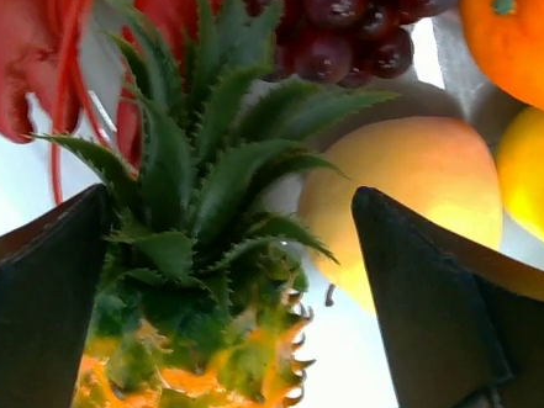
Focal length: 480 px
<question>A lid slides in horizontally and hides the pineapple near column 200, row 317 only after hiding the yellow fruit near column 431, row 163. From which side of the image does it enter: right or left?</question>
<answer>Right</answer>
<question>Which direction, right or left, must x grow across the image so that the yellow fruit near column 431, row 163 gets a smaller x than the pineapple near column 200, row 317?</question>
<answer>Left</answer>
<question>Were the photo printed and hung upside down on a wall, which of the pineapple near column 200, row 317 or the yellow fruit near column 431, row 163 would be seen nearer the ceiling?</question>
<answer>The pineapple</answer>
